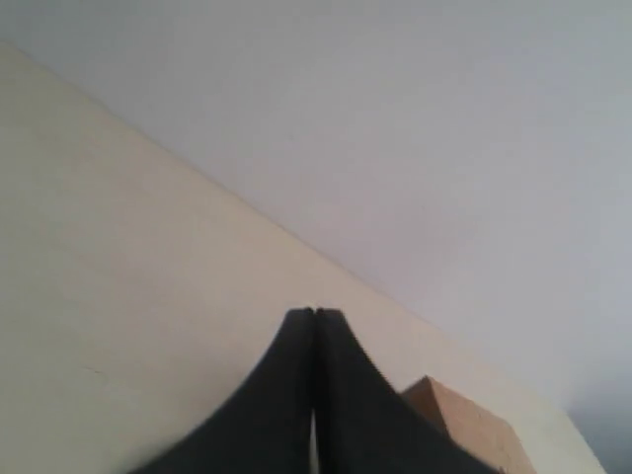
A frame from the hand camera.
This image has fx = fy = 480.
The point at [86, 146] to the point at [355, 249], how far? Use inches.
about 16.5 inches
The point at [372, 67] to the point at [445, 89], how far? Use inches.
about 4.1 inches
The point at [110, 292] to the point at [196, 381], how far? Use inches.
about 4.0 inches
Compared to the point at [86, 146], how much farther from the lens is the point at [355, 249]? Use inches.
about 9.2 inches
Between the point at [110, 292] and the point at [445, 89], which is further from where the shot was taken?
the point at [445, 89]
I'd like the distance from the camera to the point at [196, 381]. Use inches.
about 15.7 inches
